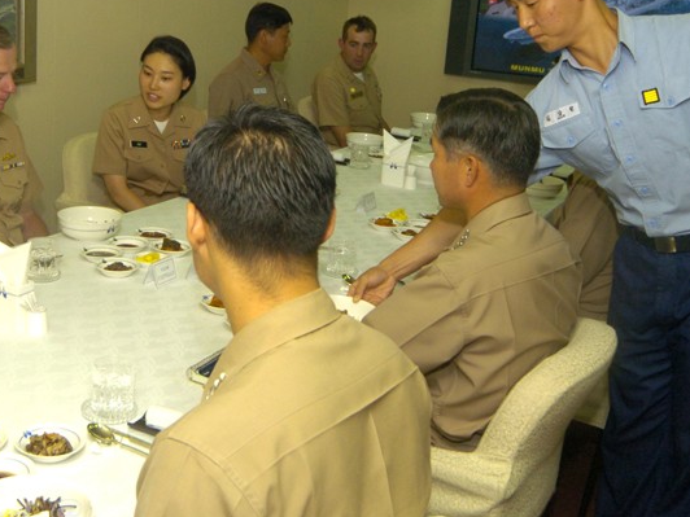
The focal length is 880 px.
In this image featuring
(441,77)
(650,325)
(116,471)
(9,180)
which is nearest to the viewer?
(116,471)

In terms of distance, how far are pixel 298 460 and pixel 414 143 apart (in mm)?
4309

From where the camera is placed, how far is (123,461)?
161 centimetres

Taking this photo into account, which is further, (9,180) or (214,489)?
(9,180)

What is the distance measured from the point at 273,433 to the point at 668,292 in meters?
1.57

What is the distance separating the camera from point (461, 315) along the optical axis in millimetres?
1932

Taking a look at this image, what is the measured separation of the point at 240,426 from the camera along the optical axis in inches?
41.2

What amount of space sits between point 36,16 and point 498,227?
333 cm

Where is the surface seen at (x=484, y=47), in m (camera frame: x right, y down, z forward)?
(1.16, -1.75, 7.23)

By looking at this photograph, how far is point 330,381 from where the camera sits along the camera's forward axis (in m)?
1.14

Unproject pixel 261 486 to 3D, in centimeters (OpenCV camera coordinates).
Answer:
(-10, 26, 102)

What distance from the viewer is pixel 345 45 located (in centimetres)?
581

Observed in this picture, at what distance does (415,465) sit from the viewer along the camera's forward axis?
4.21 ft

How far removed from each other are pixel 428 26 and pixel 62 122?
12.1 feet

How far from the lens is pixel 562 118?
238 cm

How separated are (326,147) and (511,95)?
1.02 m

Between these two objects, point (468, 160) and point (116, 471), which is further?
point (468, 160)

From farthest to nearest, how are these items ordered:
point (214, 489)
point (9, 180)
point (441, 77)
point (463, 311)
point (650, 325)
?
point (441, 77)
point (9, 180)
point (650, 325)
point (463, 311)
point (214, 489)

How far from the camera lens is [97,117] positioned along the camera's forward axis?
5118 millimetres

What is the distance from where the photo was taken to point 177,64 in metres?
3.76

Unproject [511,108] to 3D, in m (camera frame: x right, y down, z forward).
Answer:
(0.40, -0.36, 2.07)

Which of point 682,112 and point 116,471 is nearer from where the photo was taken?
point 116,471

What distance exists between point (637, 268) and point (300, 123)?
141 cm
